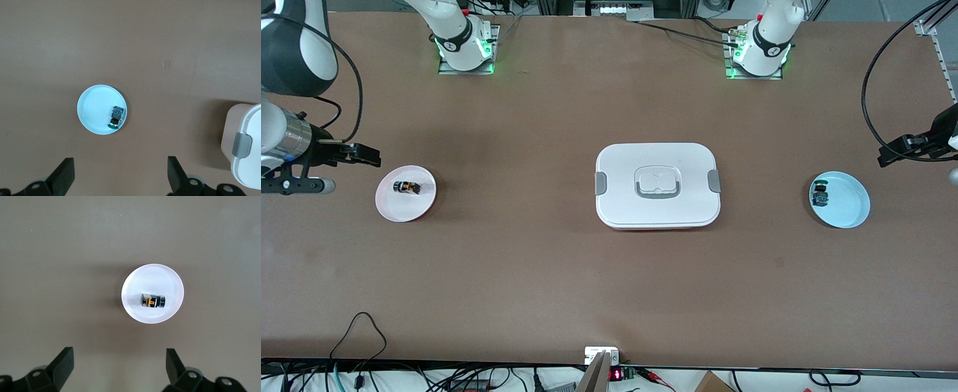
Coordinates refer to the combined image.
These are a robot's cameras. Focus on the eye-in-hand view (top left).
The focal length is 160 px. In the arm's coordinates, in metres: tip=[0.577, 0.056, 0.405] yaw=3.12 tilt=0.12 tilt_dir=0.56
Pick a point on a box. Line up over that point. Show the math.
Box: at (248, 151)
Where the gripper would land: (140, 98)
Offset right in the picture ≈ 0.293 m
Offset up in the picture ≈ -0.120 m
Picture right, in the arm's axes = (cos(yaw), sin(yaw)) = (cos(3.12), sin(3.12)) = (-1.000, 0.022)
Picture up, in the arm's axes = (-sin(yaw), cos(yaw)) = (-0.022, -1.000)
Move = offset right × picture right + offset up × picture up = 0.293 × (-1.000, 0.022) + (-0.120) × (-0.022, -1.000) = (-0.290, 0.126) m
Target = tip + move = (0.577, 0.056) + (-0.290, 0.126) = (0.287, 0.182) m
Length of the move = √((-0.290)² + 0.126²) = 0.316 m
Lined up before the move (within 0.02 m)? 0.316 ≥ 0.02, so no
